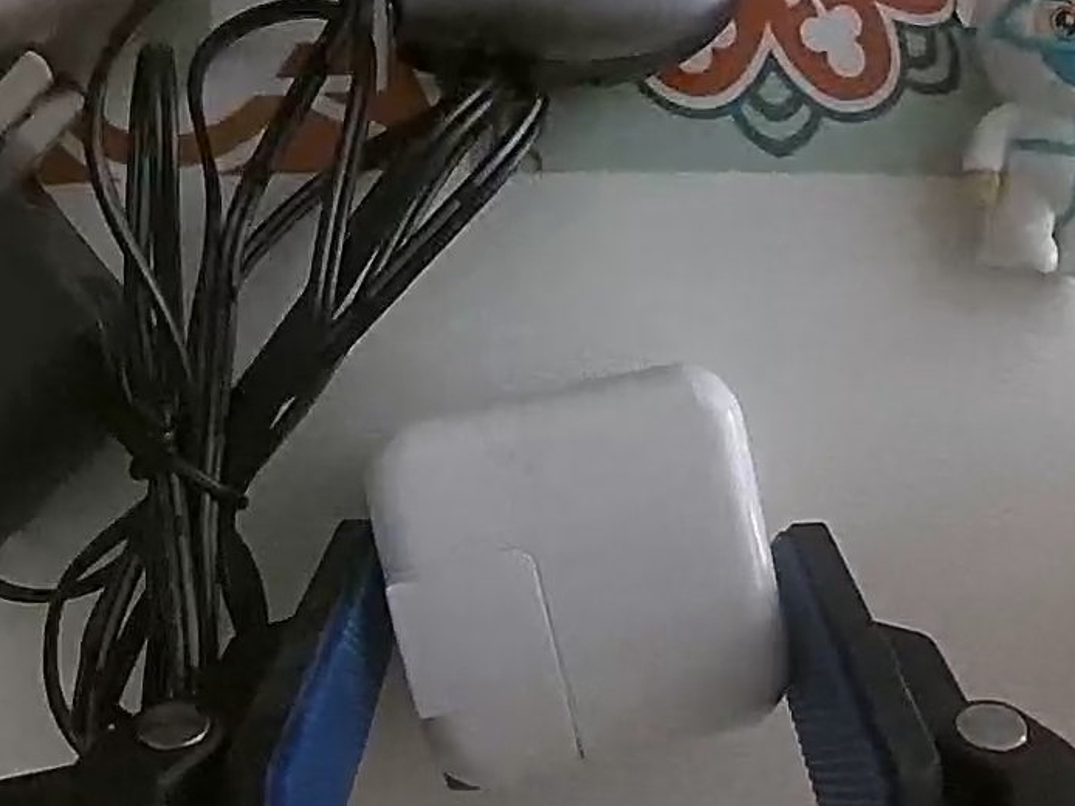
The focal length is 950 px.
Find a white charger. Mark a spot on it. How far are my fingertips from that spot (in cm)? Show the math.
Where the fingertips would meet: at (580, 555), depth ≈ 13.1 cm
White charger: at (578, 557), depth ≈ 10.1 cm
Forward = object depth - fingertip depth = 10.1 - 13.1 = -3.0 cm
Right of the fingertips ≈ 0.0 cm
Down from the fingertips ≈ -0.8 cm
Total distance = sqrt(forward^2 + right^2 + down^2) = sqrt((-3.0)^2 + 0.0^2 + (-0.8)^2) = 3.1 cm
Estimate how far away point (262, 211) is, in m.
0.13
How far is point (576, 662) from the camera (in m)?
0.10
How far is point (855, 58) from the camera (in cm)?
14.3
